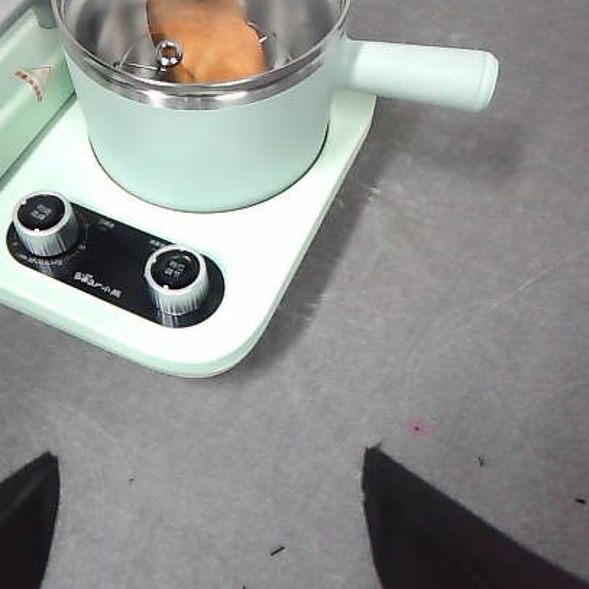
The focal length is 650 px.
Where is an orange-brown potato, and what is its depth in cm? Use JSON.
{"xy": [207, 22], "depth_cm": 34.8}
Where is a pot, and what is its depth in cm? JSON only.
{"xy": [194, 148], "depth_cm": 34.0}
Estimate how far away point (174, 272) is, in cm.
34.5
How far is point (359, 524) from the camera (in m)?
0.348
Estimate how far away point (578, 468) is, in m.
0.358
